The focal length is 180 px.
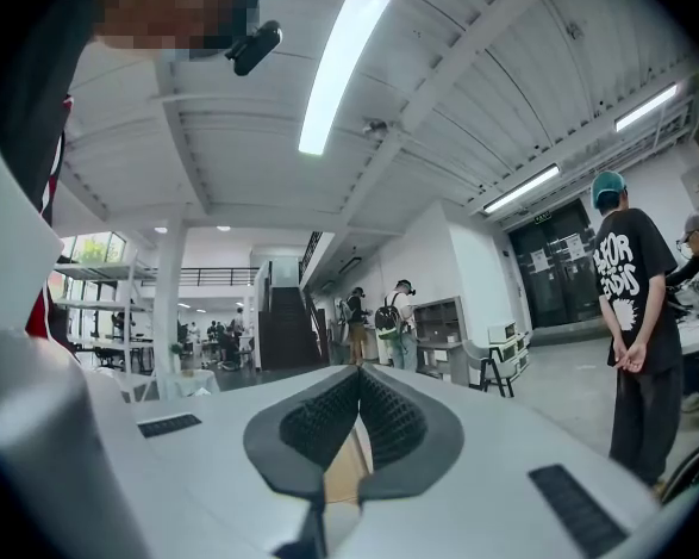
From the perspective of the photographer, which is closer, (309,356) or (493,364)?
(493,364)

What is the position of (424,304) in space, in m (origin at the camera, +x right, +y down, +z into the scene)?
(1.269, 0.427, 2.902)

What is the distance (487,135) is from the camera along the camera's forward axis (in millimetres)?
1505

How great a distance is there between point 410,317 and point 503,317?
1898 millimetres

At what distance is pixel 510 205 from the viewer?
279.7cm

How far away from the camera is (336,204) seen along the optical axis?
2.788 m

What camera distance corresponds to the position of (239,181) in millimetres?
2013

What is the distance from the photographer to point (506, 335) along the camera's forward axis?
203.7cm

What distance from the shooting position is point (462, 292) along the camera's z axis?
2315 mm

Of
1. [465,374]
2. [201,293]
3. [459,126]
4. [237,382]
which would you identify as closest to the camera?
[459,126]

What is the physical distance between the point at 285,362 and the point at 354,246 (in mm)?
3429

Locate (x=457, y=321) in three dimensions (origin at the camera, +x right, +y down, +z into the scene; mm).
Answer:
(1527, 594, 2282)

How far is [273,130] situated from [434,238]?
273.5 centimetres

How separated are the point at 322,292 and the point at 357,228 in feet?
10.012

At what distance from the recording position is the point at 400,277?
3.631 m

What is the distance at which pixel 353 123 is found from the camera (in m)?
1.485

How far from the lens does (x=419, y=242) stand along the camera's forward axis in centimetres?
314.0

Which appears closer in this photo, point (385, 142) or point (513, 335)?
point (385, 142)

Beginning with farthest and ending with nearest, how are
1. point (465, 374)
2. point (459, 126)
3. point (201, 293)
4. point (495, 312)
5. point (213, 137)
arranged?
point (201, 293) > point (495, 312) > point (465, 374) > point (459, 126) > point (213, 137)

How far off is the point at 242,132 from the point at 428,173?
2.381 metres

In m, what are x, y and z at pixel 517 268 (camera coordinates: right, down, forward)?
(4.112, -0.256, 3.438)

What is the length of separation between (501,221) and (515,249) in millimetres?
813

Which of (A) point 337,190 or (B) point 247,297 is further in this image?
(B) point 247,297
